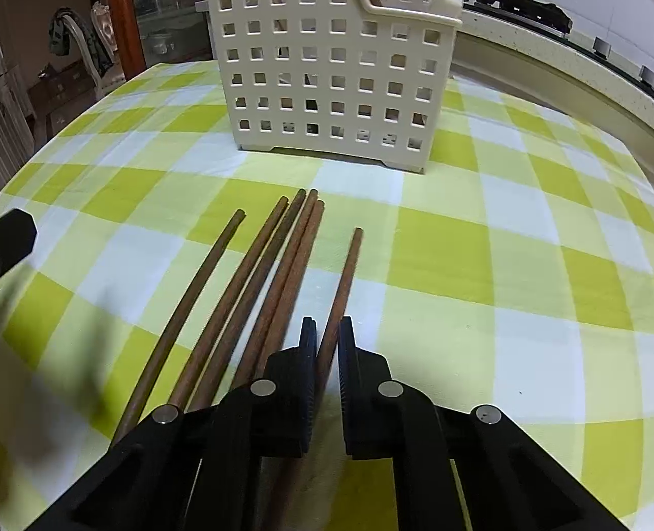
depth at the spot at x=181, y=83: 0.343m
depth at the spot at x=415, y=236: 0.169m
depth at the spot at x=564, y=318: 0.134m
